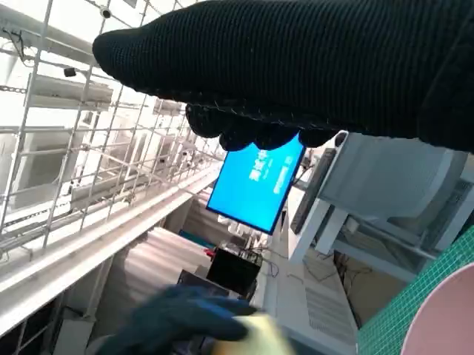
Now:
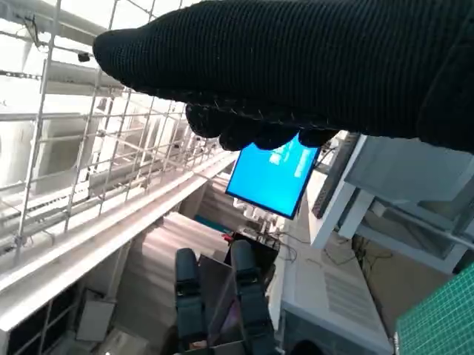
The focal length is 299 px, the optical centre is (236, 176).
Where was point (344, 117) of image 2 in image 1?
on the gripper
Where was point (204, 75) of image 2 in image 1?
on the gripper
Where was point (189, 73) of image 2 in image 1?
on the gripper
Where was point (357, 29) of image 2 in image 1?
on the gripper
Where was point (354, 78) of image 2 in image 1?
on the gripper
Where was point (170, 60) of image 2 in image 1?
on the gripper
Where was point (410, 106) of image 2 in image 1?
on the gripper
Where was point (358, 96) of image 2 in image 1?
on the gripper
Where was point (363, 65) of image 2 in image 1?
on the gripper
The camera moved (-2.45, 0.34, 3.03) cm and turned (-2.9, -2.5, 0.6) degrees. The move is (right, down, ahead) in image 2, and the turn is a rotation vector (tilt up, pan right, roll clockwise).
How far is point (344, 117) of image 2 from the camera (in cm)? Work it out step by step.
Same point in image 1: it moves with the camera, so can't triangulate
Depth ≈ 5.9 cm
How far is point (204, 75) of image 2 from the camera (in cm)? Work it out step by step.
Same point in image 1: it moves with the camera, so can't triangulate
Depth ≈ 6.5 cm
